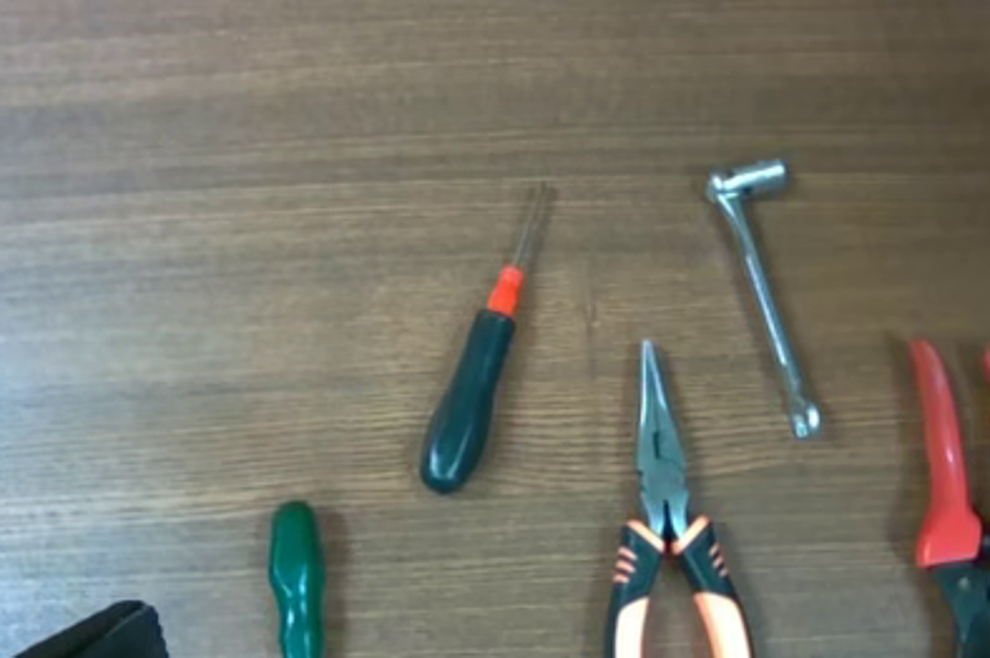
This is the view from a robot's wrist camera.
> Reading the objects left to right like words in a sentence, does the small metal wrench at (780, 347) come before or after the black-and-red screwdriver at (473, 377)?
after
> If the robot kept only the left half of the image, would the small metal wrench at (780, 347) still be visible?
no
